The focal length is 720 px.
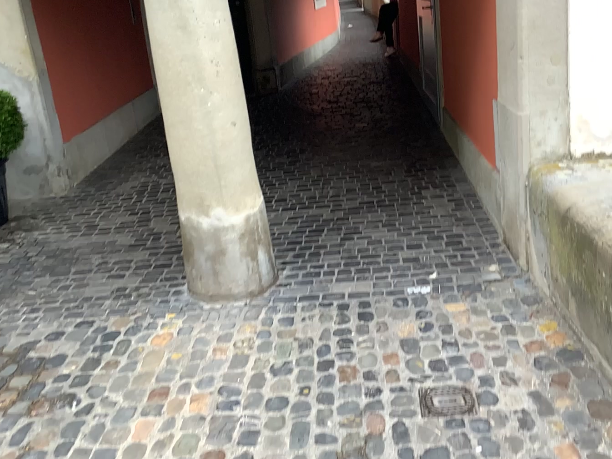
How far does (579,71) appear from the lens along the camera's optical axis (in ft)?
10.2

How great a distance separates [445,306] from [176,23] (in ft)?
5.82

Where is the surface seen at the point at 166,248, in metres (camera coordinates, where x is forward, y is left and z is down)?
(4.51, 0.86, 0.12)

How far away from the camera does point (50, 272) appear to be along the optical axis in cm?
436

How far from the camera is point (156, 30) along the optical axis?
10.4ft

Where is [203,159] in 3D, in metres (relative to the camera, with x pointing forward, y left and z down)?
(3.33, 0.46, -0.32)

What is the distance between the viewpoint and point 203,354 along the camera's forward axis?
3222 millimetres

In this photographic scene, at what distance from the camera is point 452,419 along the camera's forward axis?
2596 millimetres

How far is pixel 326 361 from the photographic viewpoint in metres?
3.07

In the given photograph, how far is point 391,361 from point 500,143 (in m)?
1.28

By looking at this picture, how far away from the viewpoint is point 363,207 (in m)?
4.86

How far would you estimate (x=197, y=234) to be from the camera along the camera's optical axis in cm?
346

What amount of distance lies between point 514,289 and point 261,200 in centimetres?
131

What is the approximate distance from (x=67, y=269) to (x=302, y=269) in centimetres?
143

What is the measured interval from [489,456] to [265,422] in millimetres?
821

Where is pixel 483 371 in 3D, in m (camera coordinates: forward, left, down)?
(2.86, -0.70, 0.56)

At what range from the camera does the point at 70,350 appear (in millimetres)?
3385
